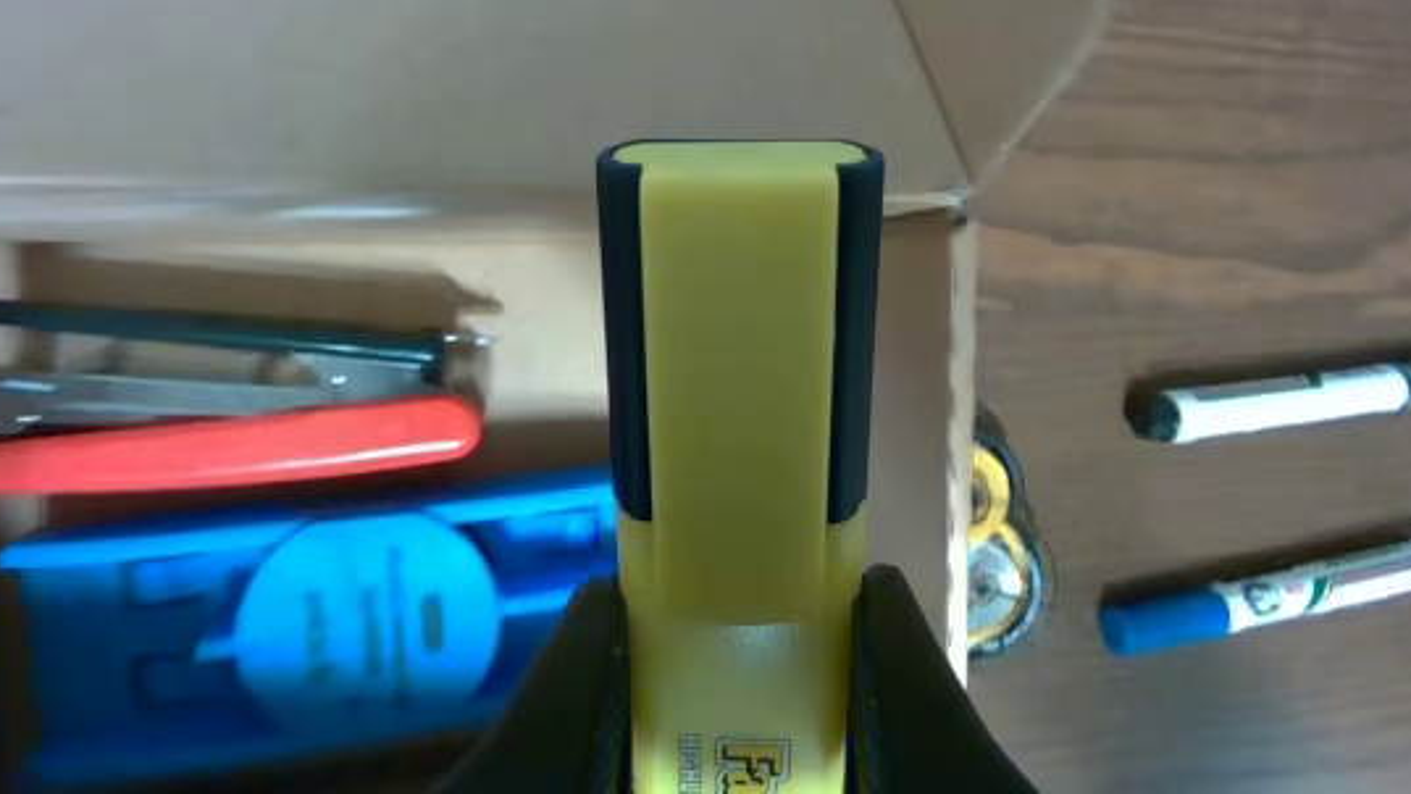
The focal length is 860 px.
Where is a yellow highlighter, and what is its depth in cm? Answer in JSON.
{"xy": [734, 219], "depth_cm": 7.0}
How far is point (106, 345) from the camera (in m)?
0.183
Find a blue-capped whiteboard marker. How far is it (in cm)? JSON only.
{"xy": [1154, 624], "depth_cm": 26.1}
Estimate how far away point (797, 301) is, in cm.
7.2
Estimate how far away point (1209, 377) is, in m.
0.276
